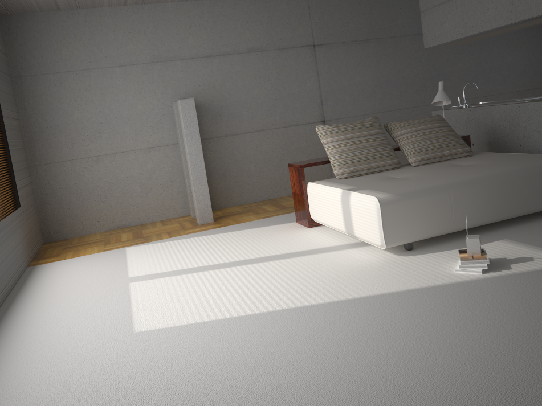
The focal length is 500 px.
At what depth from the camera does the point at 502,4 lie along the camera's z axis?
5892 millimetres

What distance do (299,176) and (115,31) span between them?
141 inches

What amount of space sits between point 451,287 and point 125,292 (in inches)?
103

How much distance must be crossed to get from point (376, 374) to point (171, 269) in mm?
2768

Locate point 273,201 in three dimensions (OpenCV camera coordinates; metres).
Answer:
(0.04, -0.02, 7.70)

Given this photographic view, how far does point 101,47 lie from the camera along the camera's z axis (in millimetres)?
6982

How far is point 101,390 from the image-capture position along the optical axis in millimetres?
2720

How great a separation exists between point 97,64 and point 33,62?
2.70ft

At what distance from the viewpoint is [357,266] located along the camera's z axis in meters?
4.09

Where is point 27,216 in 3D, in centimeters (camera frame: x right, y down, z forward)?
(-300, 17, 622)

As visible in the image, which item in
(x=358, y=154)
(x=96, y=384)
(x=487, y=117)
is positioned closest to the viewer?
(x=96, y=384)

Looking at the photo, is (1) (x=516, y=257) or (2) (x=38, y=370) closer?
(2) (x=38, y=370)

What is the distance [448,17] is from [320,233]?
3794 millimetres

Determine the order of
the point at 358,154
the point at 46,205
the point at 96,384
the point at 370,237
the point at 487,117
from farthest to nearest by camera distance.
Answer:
the point at 46,205, the point at 487,117, the point at 358,154, the point at 370,237, the point at 96,384

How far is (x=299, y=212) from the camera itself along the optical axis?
5.84 m

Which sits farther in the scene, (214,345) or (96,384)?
(214,345)

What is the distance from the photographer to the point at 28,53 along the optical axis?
672 cm

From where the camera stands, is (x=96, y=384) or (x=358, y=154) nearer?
(x=96, y=384)

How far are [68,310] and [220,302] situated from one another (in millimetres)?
1300

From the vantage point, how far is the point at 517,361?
240cm

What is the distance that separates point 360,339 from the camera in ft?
9.35

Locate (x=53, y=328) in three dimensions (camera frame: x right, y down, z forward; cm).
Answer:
(-158, 91, 373)

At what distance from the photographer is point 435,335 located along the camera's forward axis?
2773 mm
